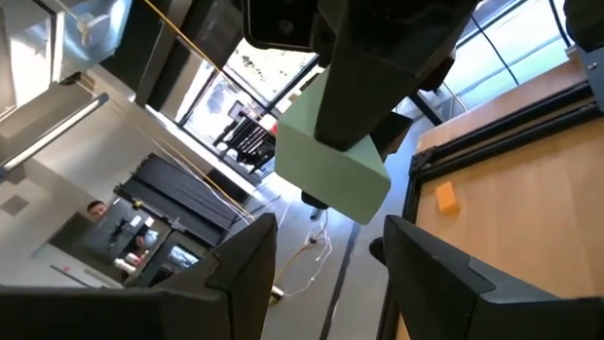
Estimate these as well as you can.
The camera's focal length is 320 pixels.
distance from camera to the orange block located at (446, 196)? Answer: 0.549m.
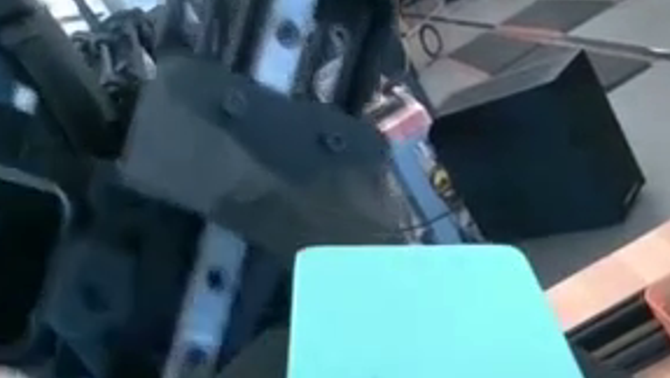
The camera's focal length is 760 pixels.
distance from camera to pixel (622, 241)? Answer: 2.527m.
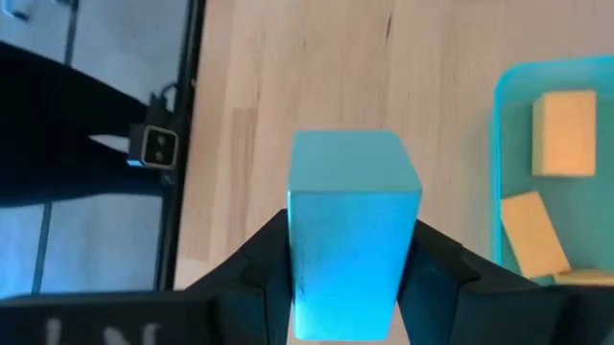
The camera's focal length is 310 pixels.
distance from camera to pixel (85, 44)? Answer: 1.519m.
